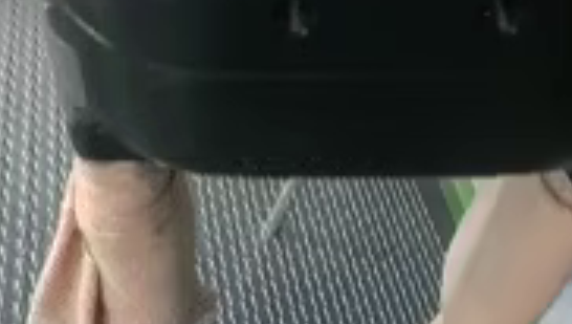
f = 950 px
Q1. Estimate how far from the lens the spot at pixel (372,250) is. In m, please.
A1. ~0.80 metres.

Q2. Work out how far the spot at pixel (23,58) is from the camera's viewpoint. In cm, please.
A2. ~82 centimetres.

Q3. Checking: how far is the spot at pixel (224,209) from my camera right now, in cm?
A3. ~76 centimetres.

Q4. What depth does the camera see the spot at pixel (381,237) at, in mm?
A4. ~822 millimetres.

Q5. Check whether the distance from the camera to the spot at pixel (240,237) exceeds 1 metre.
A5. No.

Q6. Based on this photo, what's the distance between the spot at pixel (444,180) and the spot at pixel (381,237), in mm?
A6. ~155 millimetres.

